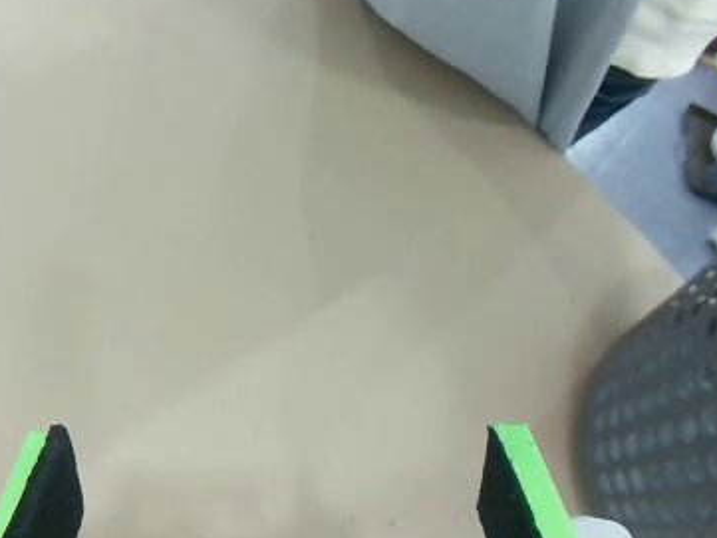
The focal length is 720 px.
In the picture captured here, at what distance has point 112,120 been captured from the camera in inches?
18.56

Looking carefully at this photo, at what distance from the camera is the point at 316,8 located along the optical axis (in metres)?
0.55

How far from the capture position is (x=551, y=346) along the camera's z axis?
0.50 meters

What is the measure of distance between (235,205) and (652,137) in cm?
156.7

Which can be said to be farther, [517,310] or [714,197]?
[714,197]

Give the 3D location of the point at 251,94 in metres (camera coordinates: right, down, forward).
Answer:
(-0.076, -0.126, 0.505)

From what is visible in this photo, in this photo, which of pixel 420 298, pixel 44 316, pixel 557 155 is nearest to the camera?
pixel 44 316

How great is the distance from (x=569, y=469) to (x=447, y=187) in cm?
21.7

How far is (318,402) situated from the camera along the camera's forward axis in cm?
44.4

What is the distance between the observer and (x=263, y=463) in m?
0.42

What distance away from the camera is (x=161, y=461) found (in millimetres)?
408

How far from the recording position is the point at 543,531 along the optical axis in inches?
4.11

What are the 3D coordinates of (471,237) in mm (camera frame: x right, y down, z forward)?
(81, -22, 510)

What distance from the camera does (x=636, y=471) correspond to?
388mm

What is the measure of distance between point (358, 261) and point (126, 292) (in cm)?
15.4

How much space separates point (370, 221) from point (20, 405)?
259 millimetres

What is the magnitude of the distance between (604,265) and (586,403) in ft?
0.40

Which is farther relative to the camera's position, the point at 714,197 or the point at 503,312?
the point at 714,197

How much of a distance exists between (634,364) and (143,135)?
35.2 cm

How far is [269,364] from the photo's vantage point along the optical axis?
44.4cm

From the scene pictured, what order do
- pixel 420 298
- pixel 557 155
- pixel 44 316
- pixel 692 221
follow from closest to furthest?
pixel 44 316
pixel 420 298
pixel 557 155
pixel 692 221

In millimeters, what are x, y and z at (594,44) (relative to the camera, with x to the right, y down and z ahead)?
(152, -140, 428)
